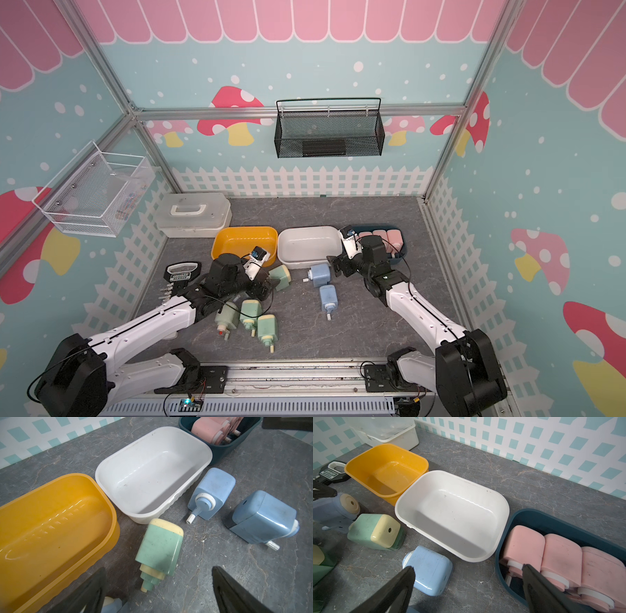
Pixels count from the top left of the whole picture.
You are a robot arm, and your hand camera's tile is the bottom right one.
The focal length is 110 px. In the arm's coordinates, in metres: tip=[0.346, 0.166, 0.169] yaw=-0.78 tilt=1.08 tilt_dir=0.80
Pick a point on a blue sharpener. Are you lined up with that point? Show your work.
Blue sharpener: pixel (429, 573)
Going straight down, the gripper lands at: (468, 586)
Gap right in the image: about -0.059 m
Gap up in the image: about 0.011 m
Image right, in the arm's axes = (cos(yaw), sin(yaw)) = (cos(-0.78), sin(-0.78)) = (0.711, -0.703)
Image up, in the arm's axes = (-sin(yaw), cos(yaw)) = (0.703, 0.711)
Move = gap right * image right + gap up * image up = -0.059 * (0.711, -0.703) + 0.011 * (0.703, 0.711) = (-0.034, 0.049) m
New position = tip + move = (0.346, 0.166) + (-0.034, 0.049) = (0.312, 0.215) m
Distance to move = sqrt((-0.034)^2 + 0.049^2) = 0.060 m
Lined up (within 0.02 m)? 0.060 >= 0.02, so no
